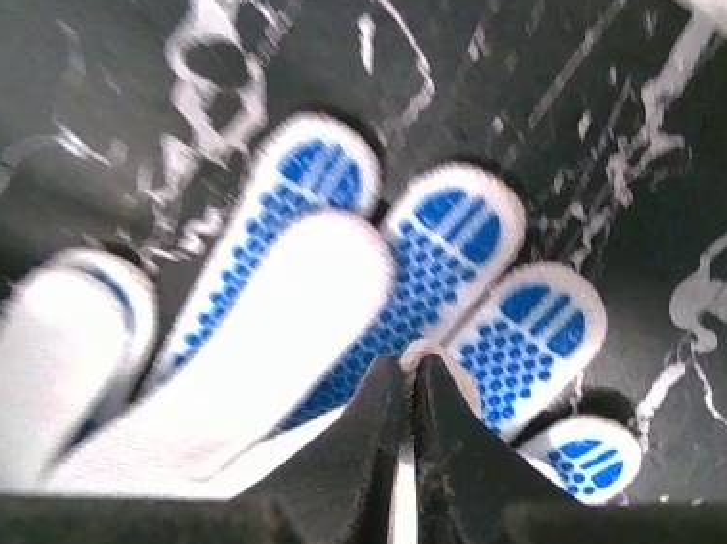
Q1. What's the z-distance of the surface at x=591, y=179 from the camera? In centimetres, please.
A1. I'd estimate 16.8 centimetres.

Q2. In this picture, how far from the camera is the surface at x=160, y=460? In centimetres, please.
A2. 18.5 centimetres, roughly.

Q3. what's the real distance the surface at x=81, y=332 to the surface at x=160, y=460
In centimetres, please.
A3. That's roughly 3.8 centimetres.

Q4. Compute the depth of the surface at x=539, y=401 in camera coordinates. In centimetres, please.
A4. Estimated at 18.2 centimetres.

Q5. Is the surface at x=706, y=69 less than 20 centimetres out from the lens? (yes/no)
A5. Yes

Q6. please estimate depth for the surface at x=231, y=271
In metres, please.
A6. Its depth is about 0.185 metres.

